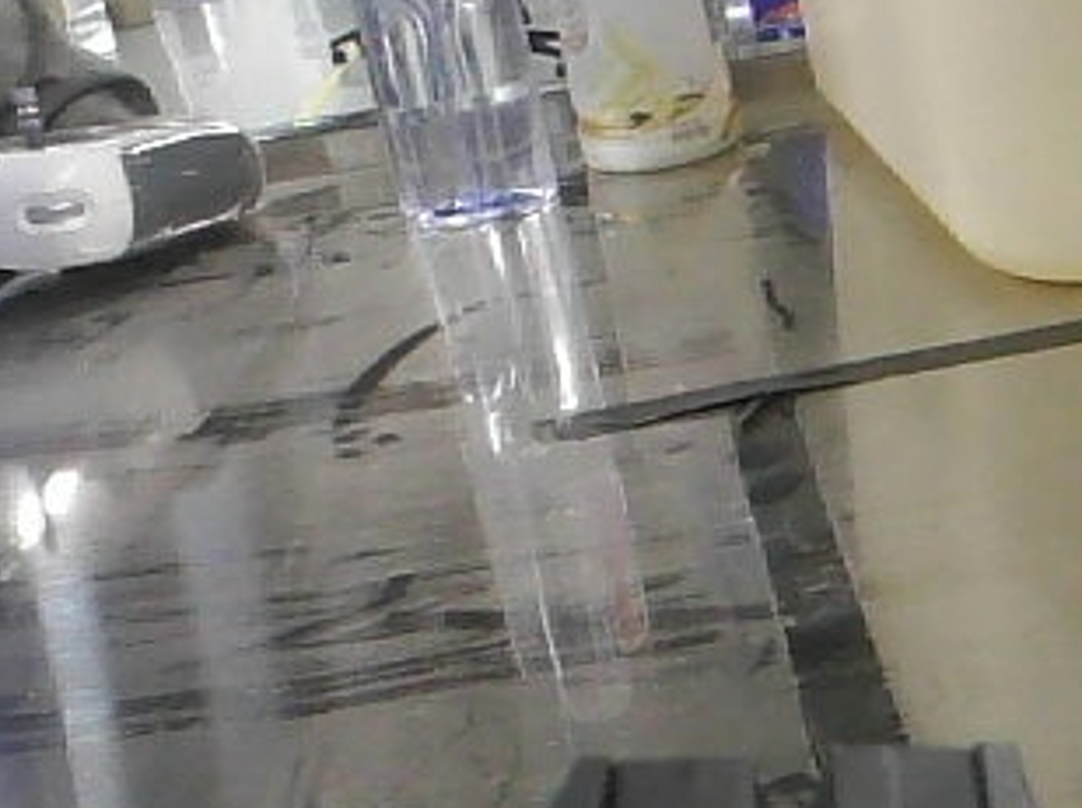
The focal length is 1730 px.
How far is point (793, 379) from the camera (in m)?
0.448
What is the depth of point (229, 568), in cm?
39.0
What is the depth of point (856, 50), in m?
0.602
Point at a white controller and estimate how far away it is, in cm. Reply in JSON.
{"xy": [92, 197], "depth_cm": 59.4}
